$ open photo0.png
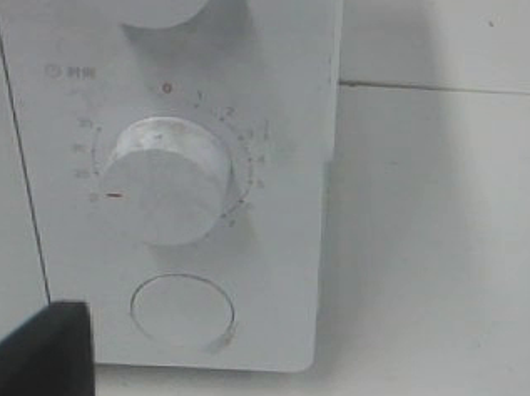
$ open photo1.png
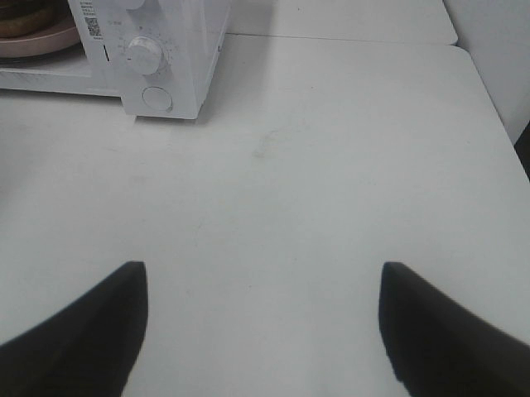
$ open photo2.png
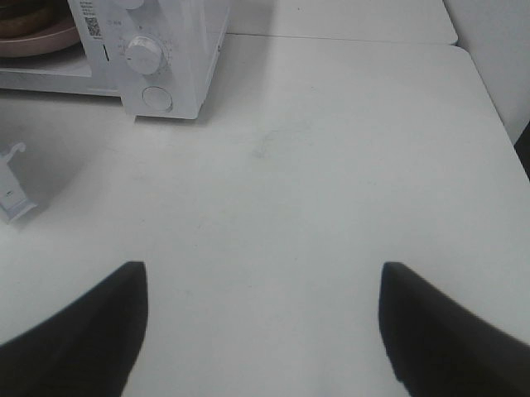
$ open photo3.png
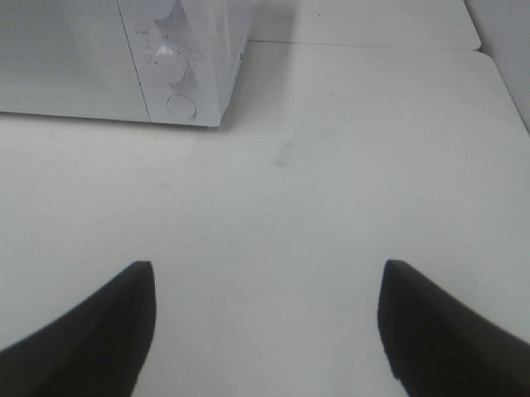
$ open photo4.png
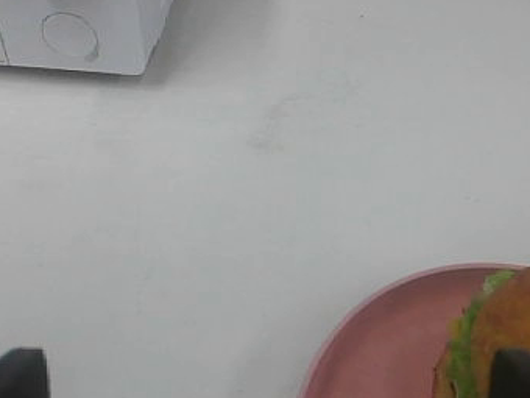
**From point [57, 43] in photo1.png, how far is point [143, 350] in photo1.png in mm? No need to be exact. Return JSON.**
{"result_mm": 400}

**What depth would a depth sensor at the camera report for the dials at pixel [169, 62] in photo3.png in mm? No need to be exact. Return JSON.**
{"result_mm": 451}

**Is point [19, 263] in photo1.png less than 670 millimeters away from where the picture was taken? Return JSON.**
{"result": true}

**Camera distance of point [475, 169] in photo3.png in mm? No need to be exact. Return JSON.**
{"result_mm": 489}

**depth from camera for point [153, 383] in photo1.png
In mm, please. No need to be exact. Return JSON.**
{"result_mm": 326}

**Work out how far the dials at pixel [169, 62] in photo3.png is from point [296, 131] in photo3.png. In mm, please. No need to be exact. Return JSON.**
{"result_mm": 182}

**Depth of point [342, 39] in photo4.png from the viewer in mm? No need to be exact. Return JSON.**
{"result_mm": 573}

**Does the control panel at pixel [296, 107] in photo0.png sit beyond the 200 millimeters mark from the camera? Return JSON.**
{"result": true}

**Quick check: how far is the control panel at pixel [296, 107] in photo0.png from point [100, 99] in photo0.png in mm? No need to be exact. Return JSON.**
{"result_mm": 58}

